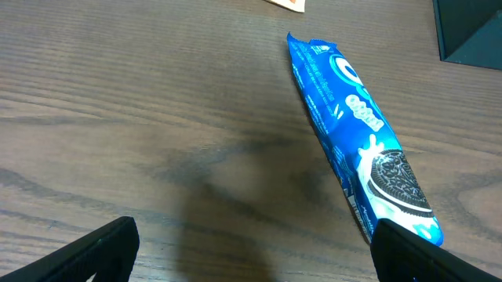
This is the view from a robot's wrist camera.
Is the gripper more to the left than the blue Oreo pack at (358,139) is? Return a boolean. true
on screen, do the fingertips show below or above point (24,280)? above
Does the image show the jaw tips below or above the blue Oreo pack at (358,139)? below
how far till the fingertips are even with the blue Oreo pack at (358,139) around 8 cm
